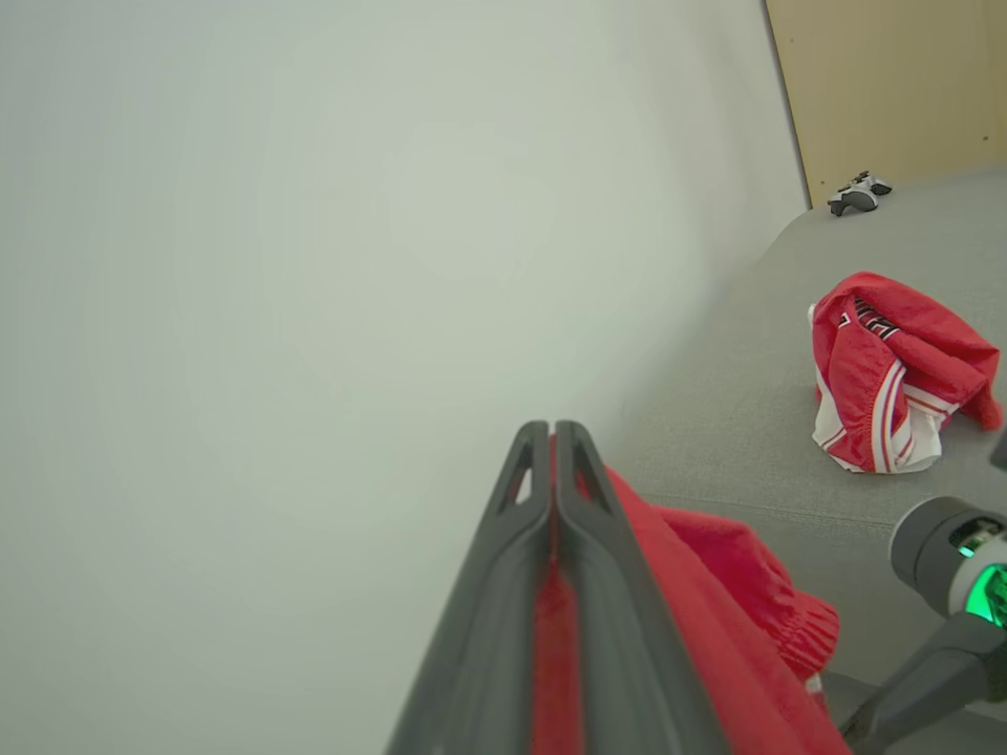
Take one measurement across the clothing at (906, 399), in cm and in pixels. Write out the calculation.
Actual size: about 18.7 cm
Opposite edges: (903, 284), (908, 471)
Size in the image = sqrt((908 - 903)^2 + (471 - 284)^2) = 187 px
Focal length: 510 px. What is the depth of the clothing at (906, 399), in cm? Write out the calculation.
Distance = focal length * actual size / size in the image = 510 * 18.7 / 187 = 51.0 cm
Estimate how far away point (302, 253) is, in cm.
68.7
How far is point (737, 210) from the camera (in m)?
1.56
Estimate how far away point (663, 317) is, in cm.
129.1
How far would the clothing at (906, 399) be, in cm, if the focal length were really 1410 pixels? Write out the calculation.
Distance = focal length * actual size / size in the image = 1410 * 18.7 / 187 = 141.0 cm
